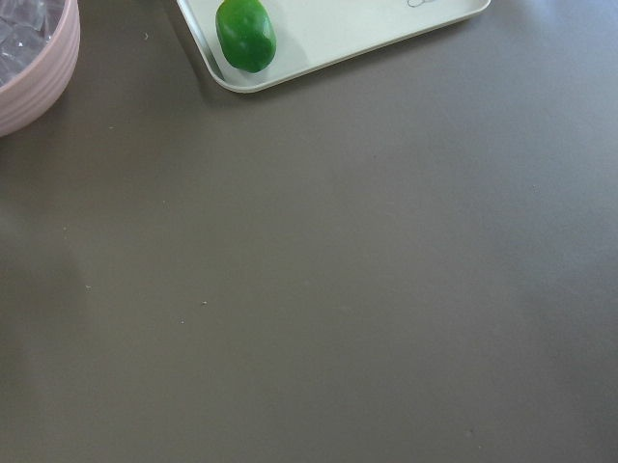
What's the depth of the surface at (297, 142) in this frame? roughly 40.0 centimetres
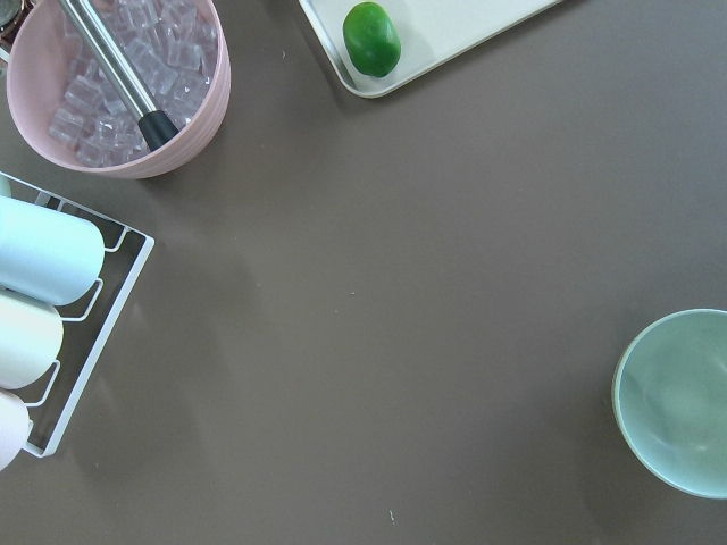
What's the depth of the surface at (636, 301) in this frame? roughly 45.1 centimetres
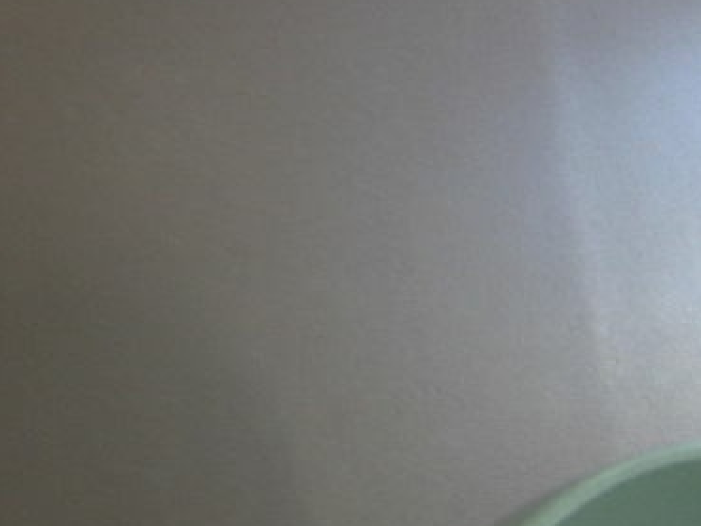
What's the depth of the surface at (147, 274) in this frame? roughly 25.0 centimetres
